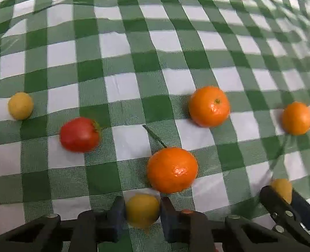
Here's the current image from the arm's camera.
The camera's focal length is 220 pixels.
- From this vantage point, how far off is the point at <247, 40>? Give it in inches. Answer in JSON.
- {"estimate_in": 10.8}
- Does the stemmed mandarin located at <172, 170> appear deeper in the image than the green checked cloth located at <120, 44>? Answer in JSON.
- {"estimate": false}
- The tomato located at <80, 134> or the small yellow fruit located at <142, 214>, which one's closer? Answer in JSON.
- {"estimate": "small yellow fruit"}
